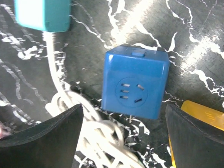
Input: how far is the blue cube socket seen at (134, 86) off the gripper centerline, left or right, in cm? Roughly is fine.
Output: right 1cm
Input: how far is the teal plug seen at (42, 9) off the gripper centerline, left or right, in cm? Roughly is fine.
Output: left 8cm
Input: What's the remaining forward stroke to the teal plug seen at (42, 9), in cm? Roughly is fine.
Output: about 8cm
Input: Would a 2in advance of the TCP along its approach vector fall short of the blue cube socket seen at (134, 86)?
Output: no
